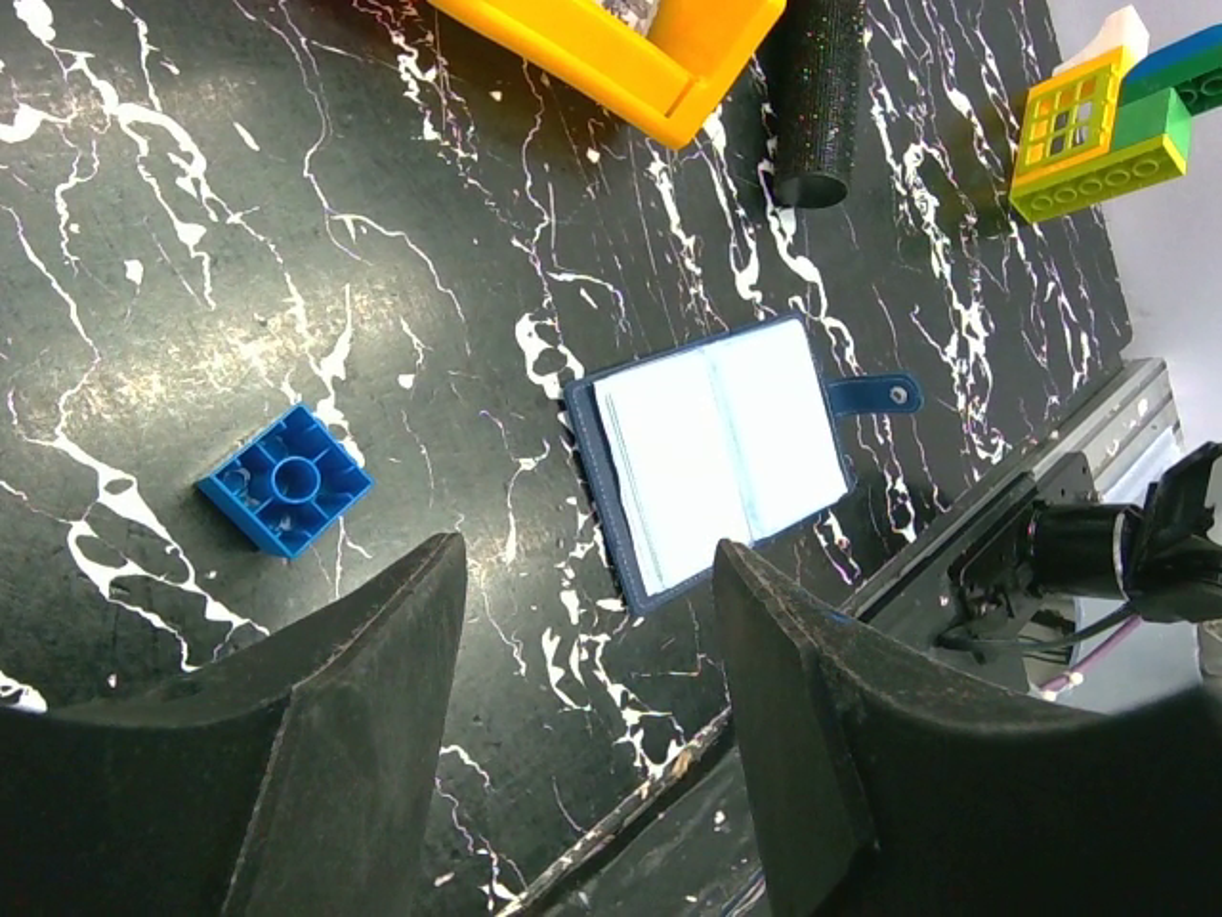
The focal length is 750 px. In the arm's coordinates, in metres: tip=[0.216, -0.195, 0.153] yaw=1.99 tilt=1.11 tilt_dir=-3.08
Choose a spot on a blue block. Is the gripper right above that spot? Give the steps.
Blue block: at (287, 486)
Where the gripper would land: (362, 554)
Gap right in the image ≈ -0.034 m
Gap up in the image ≈ 0.020 m
Image right, in the arm's axes = (cos(yaw), sin(yaw)) = (cos(1.99), sin(1.99)) = (-0.407, 0.913)
Image up, in the arm's axes = (-sin(yaw), cos(yaw)) = (-0.913, -0.407)
Move = gap right × image right + gap up × image up = -0.034 × (-0.407, 0.913) + 0.020 × (-0.913, -0.407) = (-0.004, -0.039) m
New position = tip + move = (0.216, -0.195) + (-0.004, -0.039) = (0.212, -0.234) m
Length of the move = √((-0.004)² + (-0.039)²) = 0.039 m
Lined up (within 0.02 m)? 0.039 ≥ 0.02, so no
